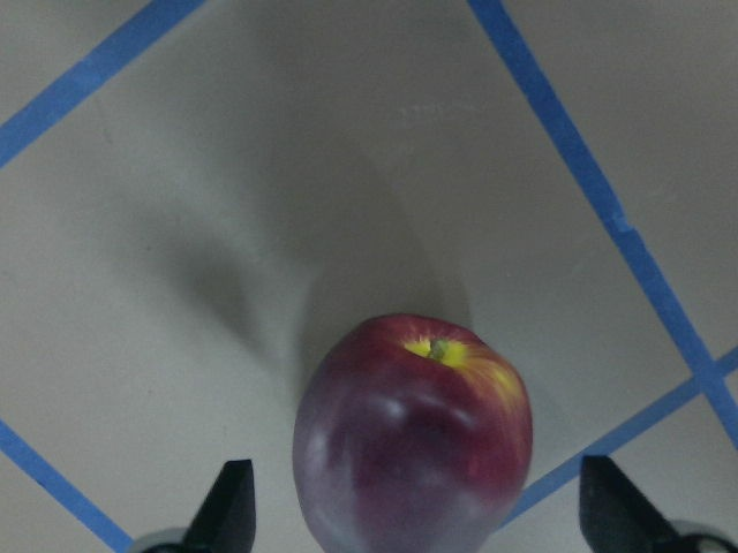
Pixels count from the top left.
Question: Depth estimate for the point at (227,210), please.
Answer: about 19.0 cm

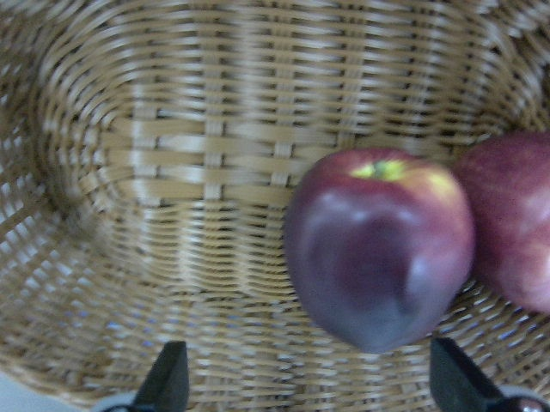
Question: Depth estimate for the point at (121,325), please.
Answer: about 21.1 cm

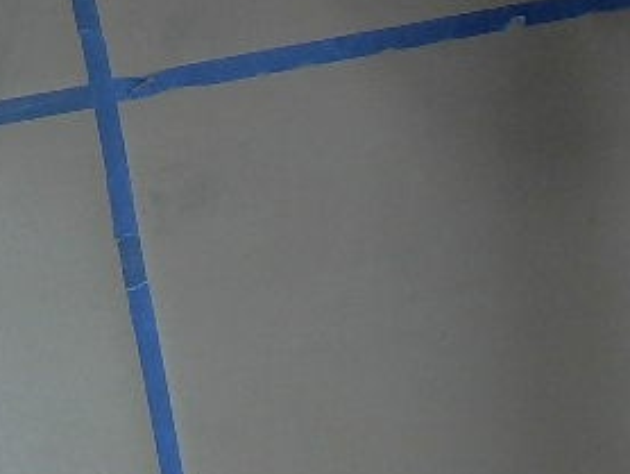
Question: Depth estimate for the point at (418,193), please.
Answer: about 46.6 cm

